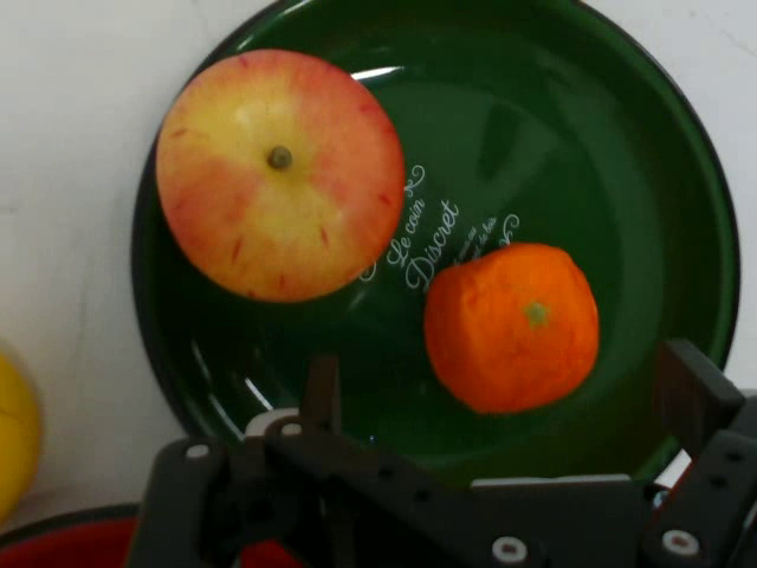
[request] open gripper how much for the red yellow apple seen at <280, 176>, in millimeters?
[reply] The red yellow apple seen at <280, 176> measures 77 mm across.
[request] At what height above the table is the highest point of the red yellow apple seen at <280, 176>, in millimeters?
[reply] Measured up from the table, the highest point of the red yellow apple seen at <280, 176> is at 73 mm.
